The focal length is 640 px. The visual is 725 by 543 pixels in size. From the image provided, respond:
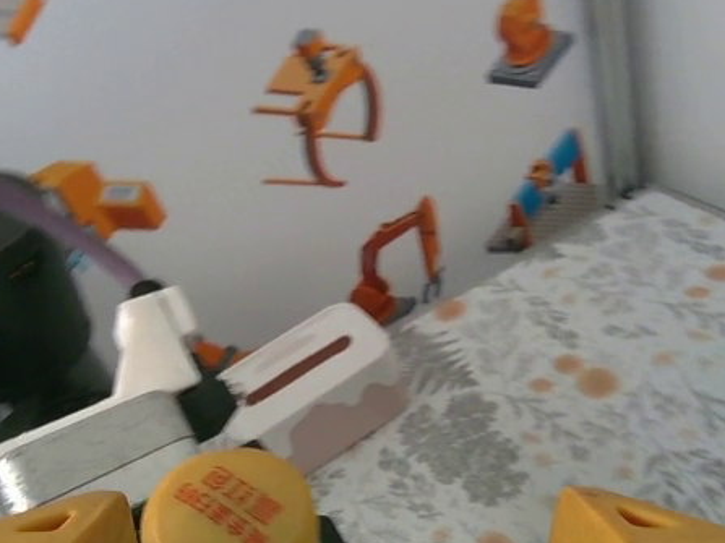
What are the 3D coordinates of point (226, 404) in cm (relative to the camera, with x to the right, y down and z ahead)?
(-3.4, 3.3, 15.7)

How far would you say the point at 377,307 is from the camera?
2.906 ft

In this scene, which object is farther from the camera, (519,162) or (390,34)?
(519,162)

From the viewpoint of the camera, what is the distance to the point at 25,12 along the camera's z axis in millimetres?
591

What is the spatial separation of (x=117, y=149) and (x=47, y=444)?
597 millimetres

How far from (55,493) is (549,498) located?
50.7cm

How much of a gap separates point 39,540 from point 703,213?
86.5 centimetres

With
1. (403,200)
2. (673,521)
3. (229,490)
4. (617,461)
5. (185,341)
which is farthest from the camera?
(403,200)

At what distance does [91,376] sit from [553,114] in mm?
760

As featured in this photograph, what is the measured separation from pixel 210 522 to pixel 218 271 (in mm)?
685

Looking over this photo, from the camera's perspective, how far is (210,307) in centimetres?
78.9

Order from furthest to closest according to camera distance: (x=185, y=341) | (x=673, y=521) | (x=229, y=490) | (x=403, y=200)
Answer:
1. (x=403, y=200)
2. (x=185, y=341)
3. (x=229, y=490)
4. (x=673, y=521)

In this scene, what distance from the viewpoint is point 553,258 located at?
826mm

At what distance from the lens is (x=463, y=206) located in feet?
2.856

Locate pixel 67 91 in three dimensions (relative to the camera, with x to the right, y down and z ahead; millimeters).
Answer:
(-297, -181, 633)

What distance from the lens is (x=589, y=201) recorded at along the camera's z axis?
0.950 meters

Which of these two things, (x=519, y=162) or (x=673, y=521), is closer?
(x=673, y=521)

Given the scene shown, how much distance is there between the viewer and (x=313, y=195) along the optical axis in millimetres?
781

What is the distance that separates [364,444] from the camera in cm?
67.4

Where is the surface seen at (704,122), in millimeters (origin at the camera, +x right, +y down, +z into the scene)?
(430, -187, 819)

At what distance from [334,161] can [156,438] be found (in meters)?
0.653

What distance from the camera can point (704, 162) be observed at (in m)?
0.849

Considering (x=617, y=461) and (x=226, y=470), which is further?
(x=617, y=461)
